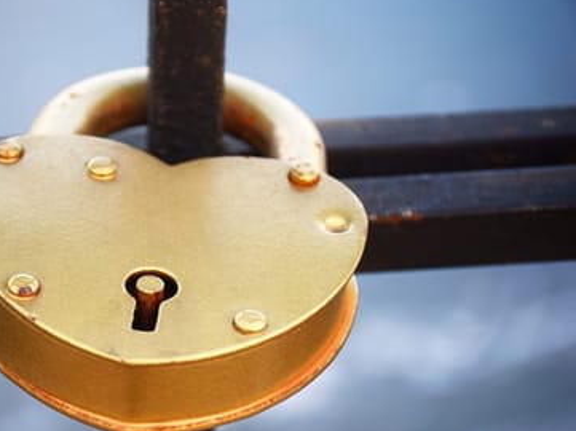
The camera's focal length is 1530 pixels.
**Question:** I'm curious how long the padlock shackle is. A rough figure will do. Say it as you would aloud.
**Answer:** fifty millimetres

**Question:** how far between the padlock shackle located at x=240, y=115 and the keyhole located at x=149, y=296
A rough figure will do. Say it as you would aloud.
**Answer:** seventy-seven millimetres

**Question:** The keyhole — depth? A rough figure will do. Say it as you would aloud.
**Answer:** two hundred twenty-four millimetres

